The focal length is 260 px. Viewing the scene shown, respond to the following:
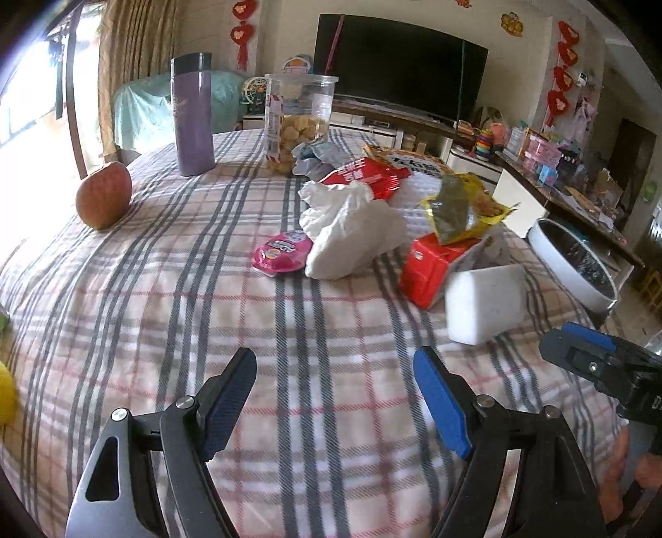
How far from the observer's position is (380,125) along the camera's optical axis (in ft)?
4.98

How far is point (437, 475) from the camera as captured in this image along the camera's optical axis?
0.11m

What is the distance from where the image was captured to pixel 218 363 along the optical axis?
0.14 meters

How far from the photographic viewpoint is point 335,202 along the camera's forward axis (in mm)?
175

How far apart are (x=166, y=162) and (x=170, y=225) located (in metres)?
0.25

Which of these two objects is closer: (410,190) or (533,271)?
(410,190)

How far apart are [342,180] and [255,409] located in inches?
7.50

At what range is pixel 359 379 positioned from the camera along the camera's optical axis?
14.7 centimetres

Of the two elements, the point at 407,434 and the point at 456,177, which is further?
the point at 456,177

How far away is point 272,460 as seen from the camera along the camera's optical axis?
0.11 metres

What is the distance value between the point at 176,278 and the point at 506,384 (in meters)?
0.27

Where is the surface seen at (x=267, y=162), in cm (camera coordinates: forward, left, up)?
(33.2, 9.9, 17.6)

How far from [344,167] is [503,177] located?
147.5 centimetres

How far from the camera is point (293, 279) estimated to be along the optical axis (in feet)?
0.62

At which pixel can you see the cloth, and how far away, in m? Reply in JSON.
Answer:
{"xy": [166, 290], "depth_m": 0.166}

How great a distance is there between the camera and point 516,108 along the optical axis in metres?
1.28

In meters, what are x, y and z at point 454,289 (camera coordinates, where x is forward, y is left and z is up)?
(0.157, -0.079, -0.004)

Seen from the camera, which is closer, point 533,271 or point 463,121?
point 533,271
